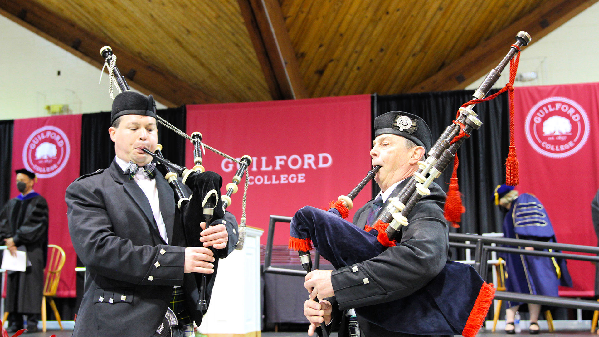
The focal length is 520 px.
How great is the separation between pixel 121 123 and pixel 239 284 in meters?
2.43

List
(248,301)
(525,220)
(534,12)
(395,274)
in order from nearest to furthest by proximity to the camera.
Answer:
1. (395,274)
2. (248,301)
3. (525,220)
4. (534,12)

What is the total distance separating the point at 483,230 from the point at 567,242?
85 centimetres

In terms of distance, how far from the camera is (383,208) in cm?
150

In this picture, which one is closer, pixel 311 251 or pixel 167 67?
pixel 311 251

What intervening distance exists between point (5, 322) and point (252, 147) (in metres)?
3.27

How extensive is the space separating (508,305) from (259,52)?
12.5 ft

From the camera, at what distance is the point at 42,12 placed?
7305 mm

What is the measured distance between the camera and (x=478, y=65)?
21.3 ft

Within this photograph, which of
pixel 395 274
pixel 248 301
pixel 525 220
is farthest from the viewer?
pixel 525 220

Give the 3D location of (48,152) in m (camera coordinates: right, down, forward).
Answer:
(-3.36, -0.22, 6.91)

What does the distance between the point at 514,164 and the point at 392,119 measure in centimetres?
37

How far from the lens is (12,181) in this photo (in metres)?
7.00

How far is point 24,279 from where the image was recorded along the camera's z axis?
5211 millimetres

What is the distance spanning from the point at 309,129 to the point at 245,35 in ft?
4.46

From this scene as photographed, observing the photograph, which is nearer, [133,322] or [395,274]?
[395,274]

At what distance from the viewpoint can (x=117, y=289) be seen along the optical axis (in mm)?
1492

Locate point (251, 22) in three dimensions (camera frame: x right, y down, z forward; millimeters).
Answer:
(-527, -1607, 5672)

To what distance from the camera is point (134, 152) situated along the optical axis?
65.9 inches

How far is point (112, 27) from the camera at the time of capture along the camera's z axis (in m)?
6.74

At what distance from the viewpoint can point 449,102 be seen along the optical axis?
20.4 feet

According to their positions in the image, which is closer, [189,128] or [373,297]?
[373,297]

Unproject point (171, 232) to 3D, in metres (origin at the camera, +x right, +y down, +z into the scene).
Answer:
(-0.41, 0.21, 1.65)
